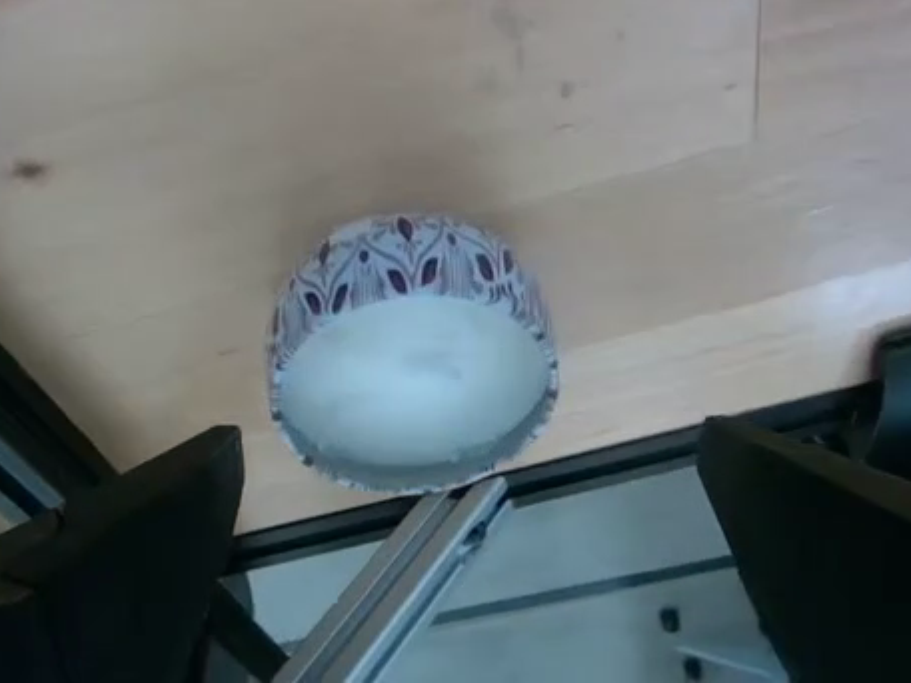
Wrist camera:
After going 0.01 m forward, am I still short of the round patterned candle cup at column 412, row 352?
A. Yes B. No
A
